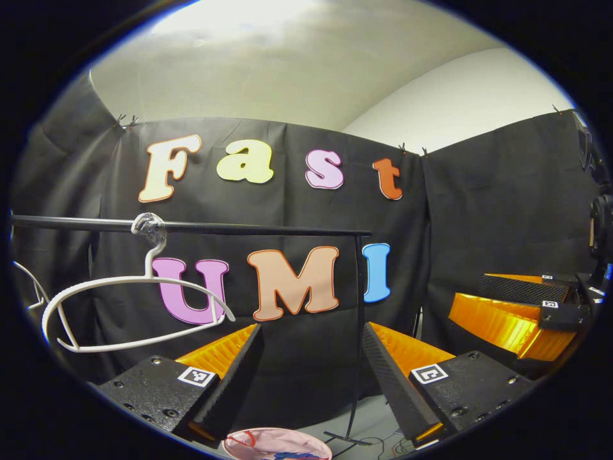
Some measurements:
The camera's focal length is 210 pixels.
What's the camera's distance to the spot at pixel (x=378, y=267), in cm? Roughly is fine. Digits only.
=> 78
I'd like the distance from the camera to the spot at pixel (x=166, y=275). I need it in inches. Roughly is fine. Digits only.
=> 21
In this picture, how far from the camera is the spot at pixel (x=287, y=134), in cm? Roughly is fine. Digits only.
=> 75
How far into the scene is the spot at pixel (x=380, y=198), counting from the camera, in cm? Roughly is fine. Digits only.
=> 87
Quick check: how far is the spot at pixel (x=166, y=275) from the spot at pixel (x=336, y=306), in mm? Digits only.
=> 605
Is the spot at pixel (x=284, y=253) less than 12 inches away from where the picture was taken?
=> No
